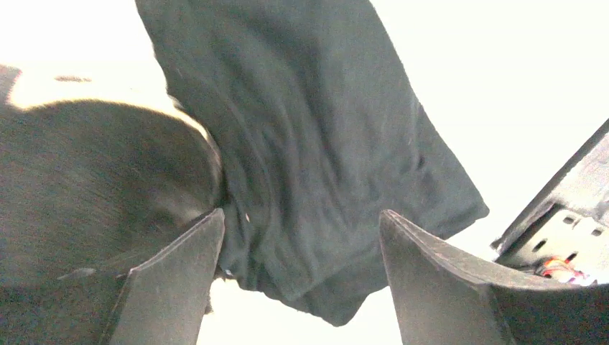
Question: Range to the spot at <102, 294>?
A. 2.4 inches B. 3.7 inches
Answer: A

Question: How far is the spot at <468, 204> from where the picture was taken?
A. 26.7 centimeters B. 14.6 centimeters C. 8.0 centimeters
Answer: A

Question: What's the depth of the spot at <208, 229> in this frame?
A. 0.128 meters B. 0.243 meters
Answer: A

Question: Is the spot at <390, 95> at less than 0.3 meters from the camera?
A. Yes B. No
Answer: A

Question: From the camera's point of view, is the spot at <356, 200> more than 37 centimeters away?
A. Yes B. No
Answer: B

